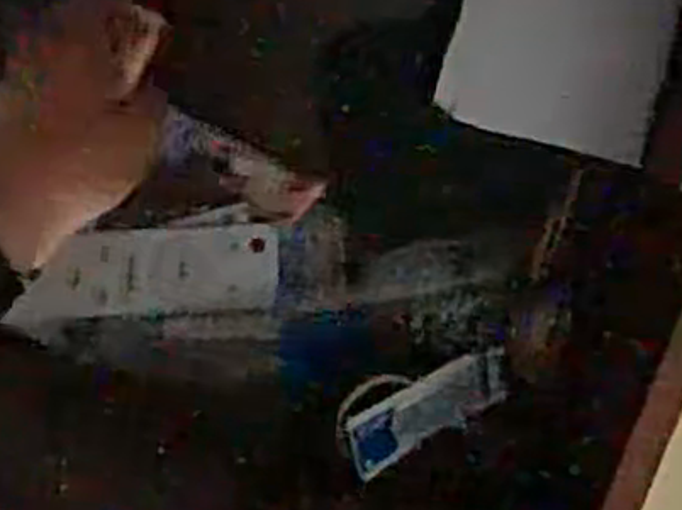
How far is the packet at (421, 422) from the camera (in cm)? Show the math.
Opposite edges: (344, 448), (507, 381)
Physical size ≈ 8.2 cm
Size in pixels = sqrt((507 - 344)^2 + (448 - 381)^2) = 176 px
Focal length ≈ 1190 px
Distance = focal length * physical size / size in pixels = 1190 * 8.2 / 176 = 55.4 cm
